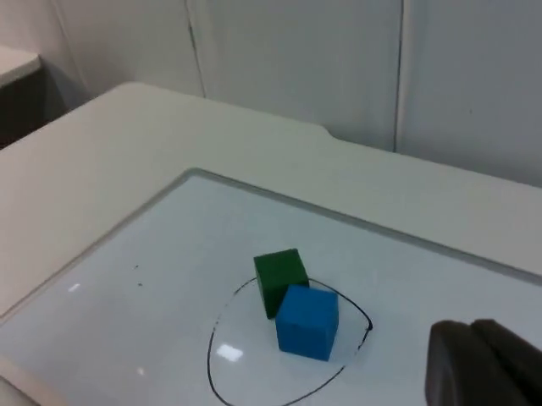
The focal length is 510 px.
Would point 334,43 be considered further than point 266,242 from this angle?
Yes

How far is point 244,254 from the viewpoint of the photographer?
2.086 ft

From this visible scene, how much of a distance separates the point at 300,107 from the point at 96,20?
0.485 metres

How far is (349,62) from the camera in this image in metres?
0.777

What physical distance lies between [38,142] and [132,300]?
475 mm

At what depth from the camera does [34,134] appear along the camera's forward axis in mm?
959

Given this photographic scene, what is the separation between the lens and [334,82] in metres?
0.814

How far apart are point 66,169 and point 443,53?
598 millimetres

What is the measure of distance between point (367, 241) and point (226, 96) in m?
0.468

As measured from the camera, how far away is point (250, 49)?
34.16 inches

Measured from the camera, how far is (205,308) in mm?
576

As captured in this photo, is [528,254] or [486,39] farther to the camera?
[486,39]

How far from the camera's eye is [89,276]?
0.642m

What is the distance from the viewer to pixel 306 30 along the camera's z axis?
0.785m

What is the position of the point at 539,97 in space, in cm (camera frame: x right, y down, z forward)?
(33.7, -15.0, 65.1)

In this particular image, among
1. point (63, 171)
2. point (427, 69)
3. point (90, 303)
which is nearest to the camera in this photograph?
point (90, 303)

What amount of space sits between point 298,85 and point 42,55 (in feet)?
2.421

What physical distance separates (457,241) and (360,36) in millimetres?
329

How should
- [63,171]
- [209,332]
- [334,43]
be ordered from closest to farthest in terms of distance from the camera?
[209,332] < [334,43] < [63,171]

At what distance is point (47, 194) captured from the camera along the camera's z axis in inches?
31.37

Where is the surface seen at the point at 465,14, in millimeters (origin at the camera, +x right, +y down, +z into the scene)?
(241, -251, 643)

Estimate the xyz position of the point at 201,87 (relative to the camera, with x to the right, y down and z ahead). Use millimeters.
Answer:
(-132, -249, 988)

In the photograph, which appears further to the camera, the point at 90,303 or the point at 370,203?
the point at 370,203
